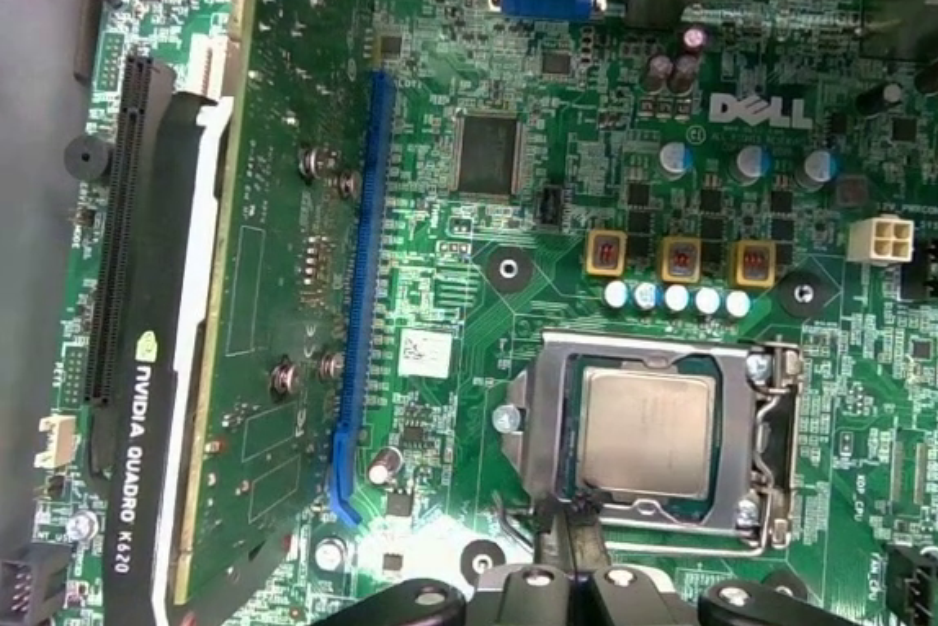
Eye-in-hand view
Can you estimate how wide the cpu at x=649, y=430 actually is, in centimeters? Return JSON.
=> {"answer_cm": 3}
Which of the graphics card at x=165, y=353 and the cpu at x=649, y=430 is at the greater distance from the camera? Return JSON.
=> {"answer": "cpu"}
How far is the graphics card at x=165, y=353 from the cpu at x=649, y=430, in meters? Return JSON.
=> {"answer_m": 0.11}
